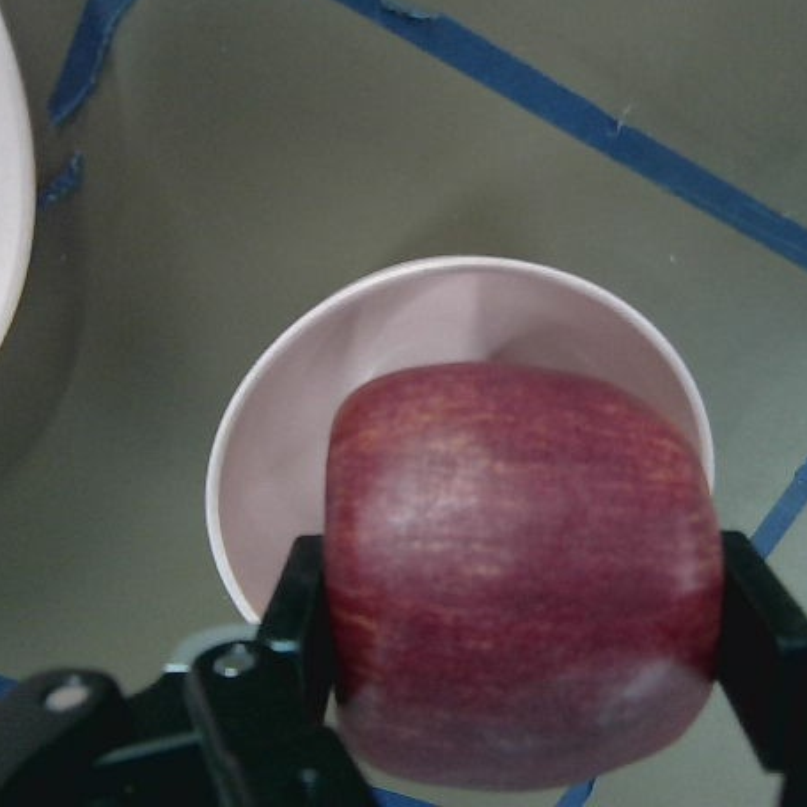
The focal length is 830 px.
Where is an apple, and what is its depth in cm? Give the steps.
Position in the image: (524, 563)
Endpoints: (327, 575), (720, 575)
Size in the image = 720 − 327 = 393 px
Real size ≈ 6.3 cm
Depth = focal length × real size / size in the image = 830 × 6.3 / 393 = 13.3 cm
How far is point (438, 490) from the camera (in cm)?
12.7
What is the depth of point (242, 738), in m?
0.091
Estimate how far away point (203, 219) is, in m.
0.220
